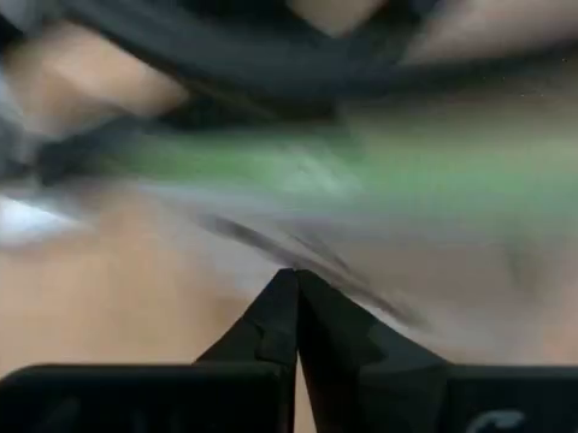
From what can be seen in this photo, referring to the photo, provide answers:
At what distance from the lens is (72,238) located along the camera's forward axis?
0.20 m

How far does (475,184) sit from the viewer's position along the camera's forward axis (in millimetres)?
165

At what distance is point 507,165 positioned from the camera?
166 millimetres

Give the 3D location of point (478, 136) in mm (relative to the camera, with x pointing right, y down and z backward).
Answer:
(82, -35, -177)

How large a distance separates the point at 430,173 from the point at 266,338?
131mm

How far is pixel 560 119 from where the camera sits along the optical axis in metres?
0.17

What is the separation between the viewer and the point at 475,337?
0.436 ft

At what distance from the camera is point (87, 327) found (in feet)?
0.56

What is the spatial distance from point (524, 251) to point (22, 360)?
21.6 cm

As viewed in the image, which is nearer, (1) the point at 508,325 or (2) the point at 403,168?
(1) the point at 508,325

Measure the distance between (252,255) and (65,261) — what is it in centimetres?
10.7

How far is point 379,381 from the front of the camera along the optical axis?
5.0cm

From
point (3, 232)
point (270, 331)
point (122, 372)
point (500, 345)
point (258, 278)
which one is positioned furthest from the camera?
point (3, 232)

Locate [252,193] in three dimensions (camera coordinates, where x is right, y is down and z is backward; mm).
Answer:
(-17, -11, -177)

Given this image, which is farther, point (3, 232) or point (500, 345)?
point (3, 232)

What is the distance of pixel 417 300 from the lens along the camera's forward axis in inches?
5.64

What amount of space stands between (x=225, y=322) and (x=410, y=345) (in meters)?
0.10
